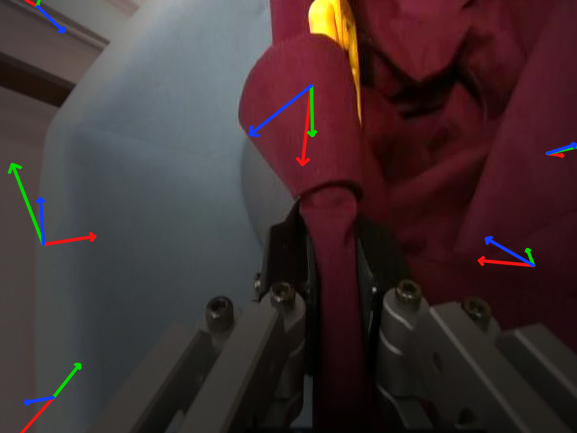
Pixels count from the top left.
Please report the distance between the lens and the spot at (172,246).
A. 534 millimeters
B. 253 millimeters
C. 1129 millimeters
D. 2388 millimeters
A

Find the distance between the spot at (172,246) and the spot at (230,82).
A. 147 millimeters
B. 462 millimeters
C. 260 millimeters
C

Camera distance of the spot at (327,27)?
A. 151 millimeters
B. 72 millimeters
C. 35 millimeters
A

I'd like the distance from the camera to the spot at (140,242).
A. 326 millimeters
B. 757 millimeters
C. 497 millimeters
C

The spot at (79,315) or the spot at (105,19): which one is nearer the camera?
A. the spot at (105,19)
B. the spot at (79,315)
B

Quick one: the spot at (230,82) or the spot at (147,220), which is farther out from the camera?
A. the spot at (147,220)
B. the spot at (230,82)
B

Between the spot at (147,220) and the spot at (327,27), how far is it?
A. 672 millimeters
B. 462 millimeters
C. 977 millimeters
B

